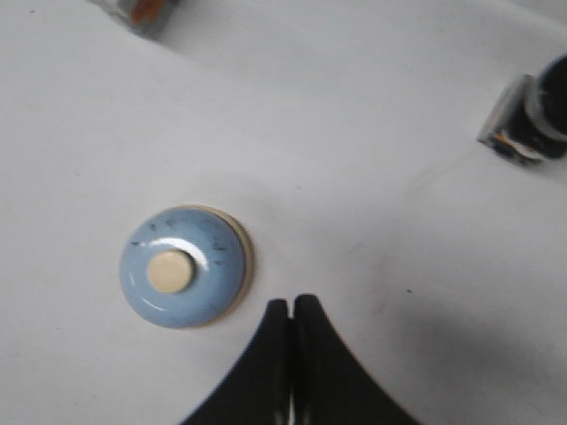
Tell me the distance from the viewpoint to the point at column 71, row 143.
It's about 26.0 cm away.
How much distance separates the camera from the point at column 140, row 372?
About 25.5 cm.
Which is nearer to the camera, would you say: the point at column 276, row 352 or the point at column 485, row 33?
Looks like the point at column 276, row 352.
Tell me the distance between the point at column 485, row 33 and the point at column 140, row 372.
Looks like 24.9 cm.
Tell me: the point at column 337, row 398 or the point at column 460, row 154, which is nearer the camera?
the point at column 337, row 398
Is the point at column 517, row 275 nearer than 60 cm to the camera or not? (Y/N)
Y
